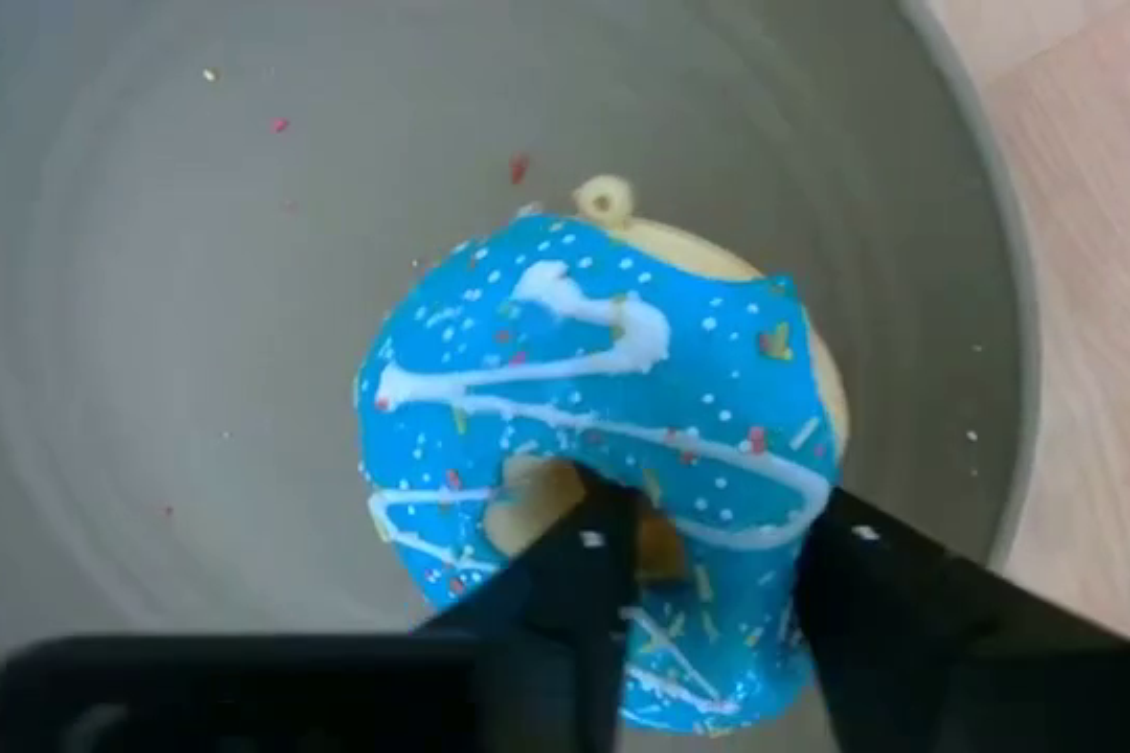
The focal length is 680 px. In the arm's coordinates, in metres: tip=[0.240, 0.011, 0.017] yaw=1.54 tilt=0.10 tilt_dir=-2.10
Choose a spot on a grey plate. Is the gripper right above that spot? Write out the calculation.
Grey plate: at (183, 314)
Spot straight below the gripper: (713, 492)
Error right in the picture ≈ -0.099 m
Error up in the picture ≈ 0.024 m
Picture right, in the arm's axes = (cos(yaw), sin(yaw)) = (cos(1.54), sin(1.54)) = (0.031, 1.000)
Picture up, in the arm's axes = (-sin(yaw), cos(yaw)) = (-1.000, 0.031)
Move = error right · picture right + error up · picture up = -0.099 · (0.031, 1.000) + 0.024 · (-1.000, 0.031) = (-0.027, -0.098) m
New position = tip + move = (0.240, 0.011) + (-0.027, -0.098) = (0.213, -0.087) m
Distance to move = √((-0.027)² + (-0.098)²) = 0.102 m
Lined up (within 0.02 m)? 0.102 ≥ 0.02, so no
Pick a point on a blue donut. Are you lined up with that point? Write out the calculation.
Blue donut: at (599, 438)
Spot straight below the gripper: (713, 492)
Error right in the picture ≈ -0.015 m
Error up in the picture ≈ 0.018 m
Picture right, in the arm's axes = (cos(yaw), sin(yaw)) = (cos(1.54), sin(1.54)) = (0.031, 1.000)
Picture up, in the arm's axes = (-sin(yaw), cos(yaw)) = (-1.000, 0.031)
Move = error right · picture right + error up · picture up = -0.015 · (0.031, 1.000) + 0.018 · (-1.000, 0.031) = (-0.018, -0.014) m
New position = tip + move = (0.240, 0.011) + (-0.018, -0.014) = (0.222, -0.003) m
Distance to move = √((-0.018)² + (-0.014)²) = 0.023 m
Lined up (within 0.02 m)? 0.023 ≥ 0.02, so no
